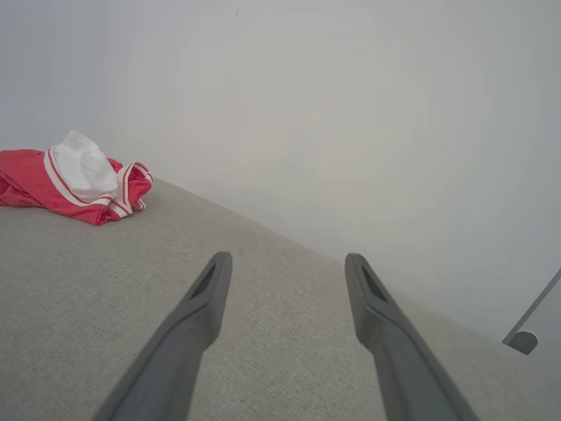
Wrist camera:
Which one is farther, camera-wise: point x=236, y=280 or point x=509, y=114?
Point x=509, y=114 is farther.
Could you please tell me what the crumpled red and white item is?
A piece of clothing or cloth
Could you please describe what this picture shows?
A crumpled piece of fabric lies on a plain grey surface beside a pale wall, with two dark gripper fingers reaching in from the bottom edge.
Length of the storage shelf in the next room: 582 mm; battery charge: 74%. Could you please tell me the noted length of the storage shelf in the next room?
The noted length of the storage shelf is 582 mm.
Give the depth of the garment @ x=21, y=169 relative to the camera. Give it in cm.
It's about 39.8 cm away.
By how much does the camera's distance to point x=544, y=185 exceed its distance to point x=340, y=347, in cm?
Point x=544, y=185 is farther by 16.2 cm.
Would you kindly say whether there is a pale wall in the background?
Yes, there is.
